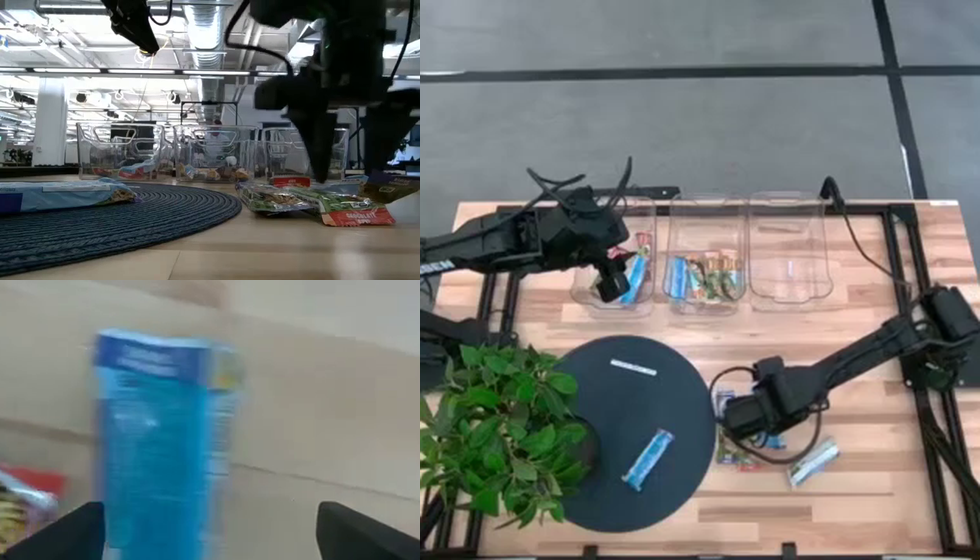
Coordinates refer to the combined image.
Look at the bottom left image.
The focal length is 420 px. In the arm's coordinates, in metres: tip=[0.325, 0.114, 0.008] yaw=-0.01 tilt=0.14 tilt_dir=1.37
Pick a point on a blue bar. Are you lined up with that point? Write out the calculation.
Blue bar: at (156, 482)
Where the gripper would land: (204, 487)
Offset right in the picture ≈ -0.015 m
Offset up in the picture ≈ 0.007 m
Picture right, in the arm's axes = (cos(yaw), sin(yaw)) = (cos(-0.01), sin(-0.01)) = (1.000, -0.010)
Picture up, in the arm's axes = (-sin(yaw), cos(yaw)) = (0.010, 1.000)
Move = offset right × picture right + offset up × picture up = -0.015 × (1.000, -0.010) + 0.007 × (0.010, 1.000) = (-0.015, 0.007) m
Target = tip + move = (0.325, 0.114) + (-0.015, 0.007) = (0.310, 0.121) m
Distance to move = √((-0.015)² + 0.007²) = 0.017 m
Lined up (within 0.02 m)? 0.017 < 0.02, so yes
